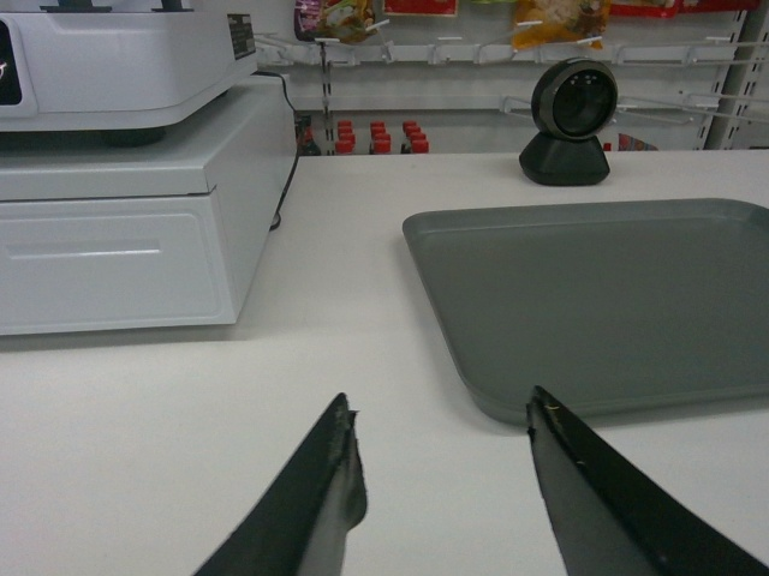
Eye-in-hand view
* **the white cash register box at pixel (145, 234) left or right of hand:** left
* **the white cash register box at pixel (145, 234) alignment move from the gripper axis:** 14.0 centimeters left / 3.3 centimeters down
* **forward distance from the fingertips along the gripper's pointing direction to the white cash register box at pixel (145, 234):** 16.9 centimeters
